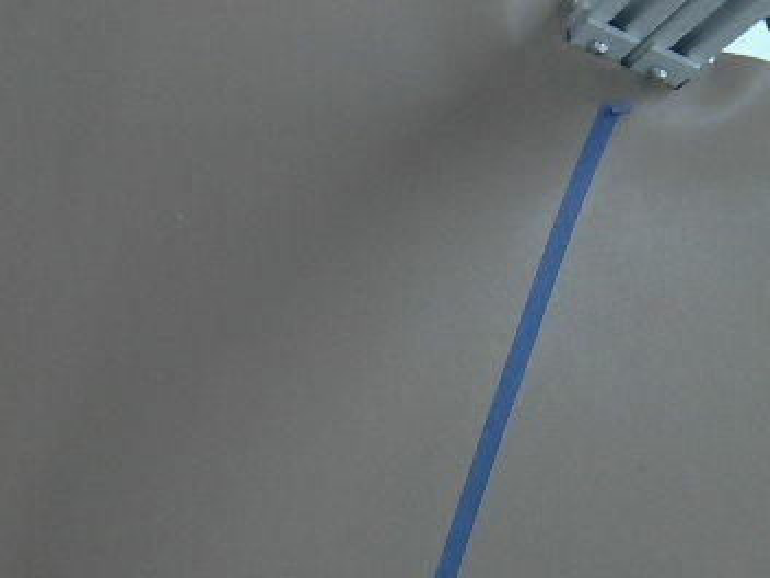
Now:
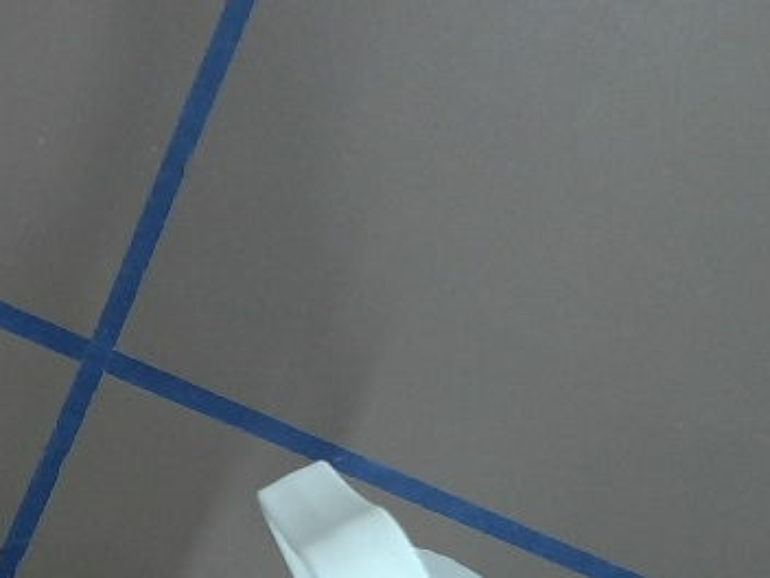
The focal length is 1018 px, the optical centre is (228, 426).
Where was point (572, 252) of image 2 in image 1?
out of view
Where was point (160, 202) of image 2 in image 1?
out of view
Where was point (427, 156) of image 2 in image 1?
out of view
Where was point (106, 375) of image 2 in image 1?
out of view
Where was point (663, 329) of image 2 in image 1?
out of view
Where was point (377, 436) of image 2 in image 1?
out of view
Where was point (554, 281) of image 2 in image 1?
out of view
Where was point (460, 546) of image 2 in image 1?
out of view
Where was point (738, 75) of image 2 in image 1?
out of view
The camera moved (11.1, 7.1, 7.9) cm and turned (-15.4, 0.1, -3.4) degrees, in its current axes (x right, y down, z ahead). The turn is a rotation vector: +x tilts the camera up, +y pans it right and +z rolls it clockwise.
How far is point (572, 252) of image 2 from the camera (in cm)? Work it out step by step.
Same point in image 1: out of view, so can't triangulate
Depth ≈ 42.0 cm
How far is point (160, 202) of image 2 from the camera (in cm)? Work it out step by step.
Same point in image 1: out of view, so can't triangulate
Depth ≈ 39.9 cm
